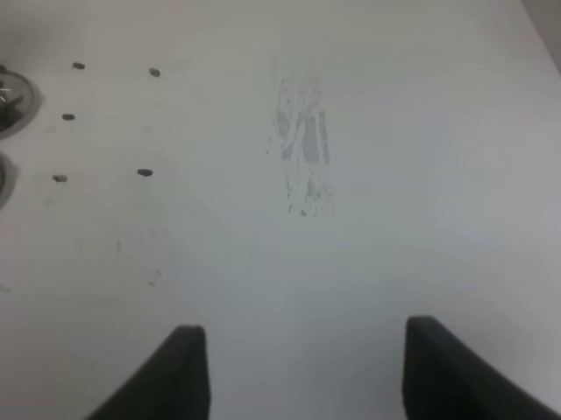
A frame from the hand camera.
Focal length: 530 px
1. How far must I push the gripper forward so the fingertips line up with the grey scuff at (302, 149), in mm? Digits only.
366
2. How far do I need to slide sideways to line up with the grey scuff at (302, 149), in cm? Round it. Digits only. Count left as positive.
-2
